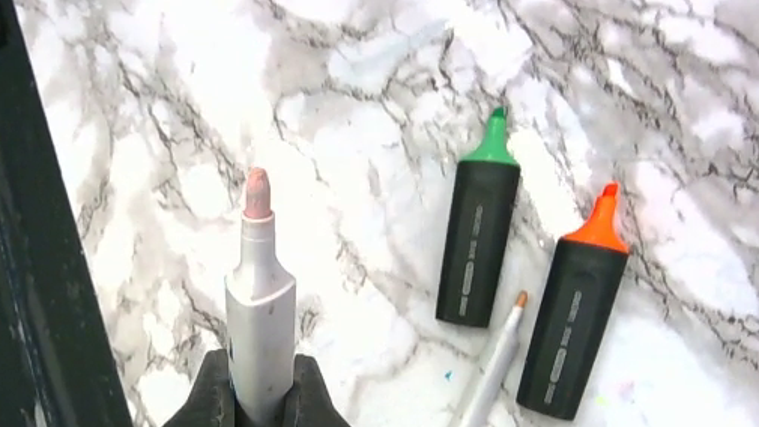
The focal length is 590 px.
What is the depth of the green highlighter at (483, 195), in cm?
26.6
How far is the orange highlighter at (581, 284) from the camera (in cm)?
24.4
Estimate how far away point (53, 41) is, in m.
0.395
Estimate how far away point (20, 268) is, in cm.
38.6
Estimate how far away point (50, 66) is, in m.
0.394
